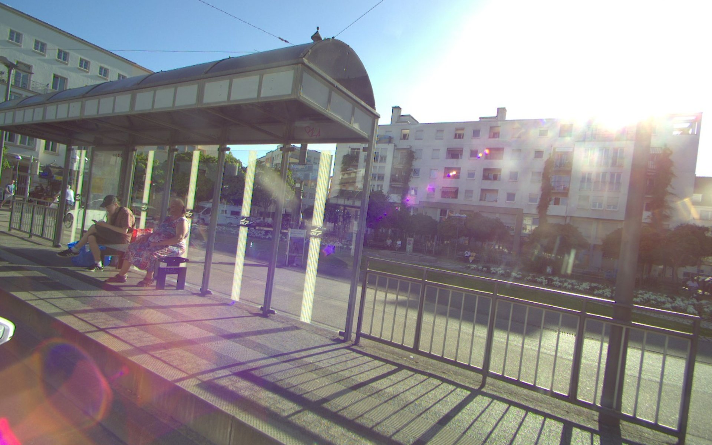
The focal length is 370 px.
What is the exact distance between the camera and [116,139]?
729 cm

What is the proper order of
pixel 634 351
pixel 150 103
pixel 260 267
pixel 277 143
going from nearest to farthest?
pixel 150 103
pixel 277 143
pixel 634 351
pixel 260 267

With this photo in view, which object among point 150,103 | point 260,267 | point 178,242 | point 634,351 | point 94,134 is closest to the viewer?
point 150,103

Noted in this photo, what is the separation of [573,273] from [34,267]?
3129 cm

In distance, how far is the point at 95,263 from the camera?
623 cm

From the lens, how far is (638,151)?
9.75 ft

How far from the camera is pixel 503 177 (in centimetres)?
4974

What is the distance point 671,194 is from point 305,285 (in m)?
48.1

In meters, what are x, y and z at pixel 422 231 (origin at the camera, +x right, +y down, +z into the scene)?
(8.41, -0.08, 47.54)

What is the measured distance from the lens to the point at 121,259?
6495mm

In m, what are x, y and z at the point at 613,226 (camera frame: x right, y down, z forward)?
(30.32, -0.73, 43.39)

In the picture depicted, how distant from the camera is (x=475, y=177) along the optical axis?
169 ft

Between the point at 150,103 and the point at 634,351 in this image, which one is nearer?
the point at 150,103

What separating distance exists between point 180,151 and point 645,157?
636 cm

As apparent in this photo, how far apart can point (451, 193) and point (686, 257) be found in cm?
2944

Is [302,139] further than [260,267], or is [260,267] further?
[260,267]

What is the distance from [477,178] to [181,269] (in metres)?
50.5

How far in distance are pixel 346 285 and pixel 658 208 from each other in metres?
45.7

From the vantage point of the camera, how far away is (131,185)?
694 cm

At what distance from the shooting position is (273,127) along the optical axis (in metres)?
5.09

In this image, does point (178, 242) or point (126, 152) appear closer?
point (178, 242)

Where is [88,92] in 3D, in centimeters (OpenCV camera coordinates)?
(-374, -187, 507)

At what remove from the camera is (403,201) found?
56.5 m
